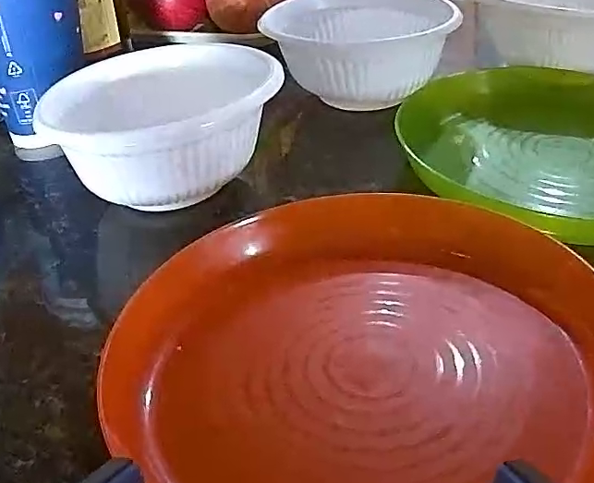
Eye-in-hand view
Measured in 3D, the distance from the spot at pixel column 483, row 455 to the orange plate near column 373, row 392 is 46 millimetres.
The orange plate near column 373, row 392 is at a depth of 233 millimetres.
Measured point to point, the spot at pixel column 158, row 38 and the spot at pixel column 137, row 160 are 322 millimetres apart.
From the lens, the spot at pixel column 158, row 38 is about 597 millimetres away.
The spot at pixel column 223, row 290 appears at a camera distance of 282 millimetres.
